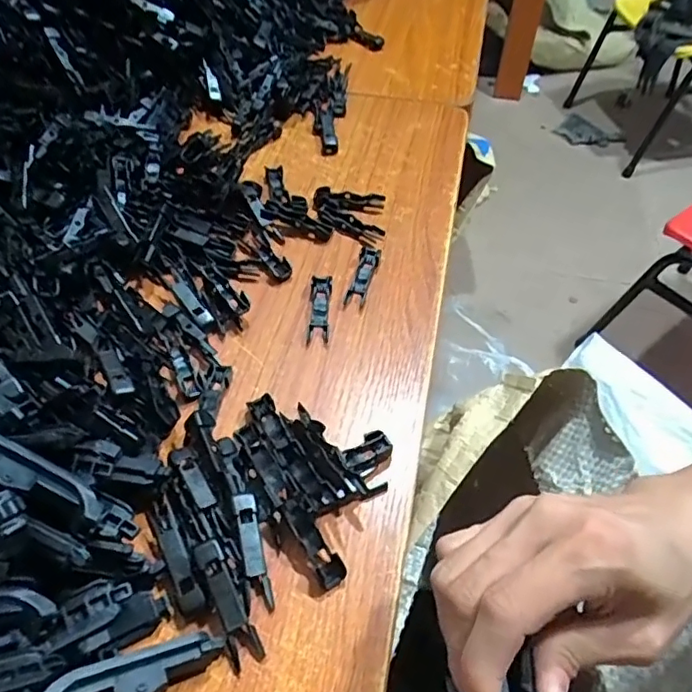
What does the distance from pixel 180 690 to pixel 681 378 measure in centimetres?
115.6

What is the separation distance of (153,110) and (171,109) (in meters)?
0.022

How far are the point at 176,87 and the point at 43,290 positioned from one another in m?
0.266

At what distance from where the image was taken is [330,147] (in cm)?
49.2

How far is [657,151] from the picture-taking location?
1714 mm

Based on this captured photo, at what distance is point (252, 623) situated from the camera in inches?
10.12

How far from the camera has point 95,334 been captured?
34.5cm

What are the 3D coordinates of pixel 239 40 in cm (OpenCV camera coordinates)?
(-10.1, -28.9, 53.5)

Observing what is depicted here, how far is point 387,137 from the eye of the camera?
512mm

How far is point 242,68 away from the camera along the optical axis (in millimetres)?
535

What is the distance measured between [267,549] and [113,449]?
0.090 metres

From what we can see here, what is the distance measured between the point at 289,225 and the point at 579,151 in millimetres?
1514

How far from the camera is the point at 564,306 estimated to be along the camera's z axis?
4.064 ft

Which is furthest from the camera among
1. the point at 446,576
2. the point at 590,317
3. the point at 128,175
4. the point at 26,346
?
the point at 590,317

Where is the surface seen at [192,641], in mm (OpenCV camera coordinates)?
(-65, 124, 238)

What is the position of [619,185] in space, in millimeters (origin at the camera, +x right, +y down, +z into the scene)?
(798, -468, 1653)

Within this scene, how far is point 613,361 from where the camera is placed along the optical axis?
3.083ft

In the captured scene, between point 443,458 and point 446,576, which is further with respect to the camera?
point 443,458

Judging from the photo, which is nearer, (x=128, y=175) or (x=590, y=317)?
(x=128, y=175)

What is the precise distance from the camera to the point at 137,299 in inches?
14.54

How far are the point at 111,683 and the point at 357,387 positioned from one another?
0.188 m

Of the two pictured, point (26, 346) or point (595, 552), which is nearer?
point (595, 552)

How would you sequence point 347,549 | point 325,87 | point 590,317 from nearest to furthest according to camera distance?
1. point 347,549
2. point 325,87
3. point 590,317
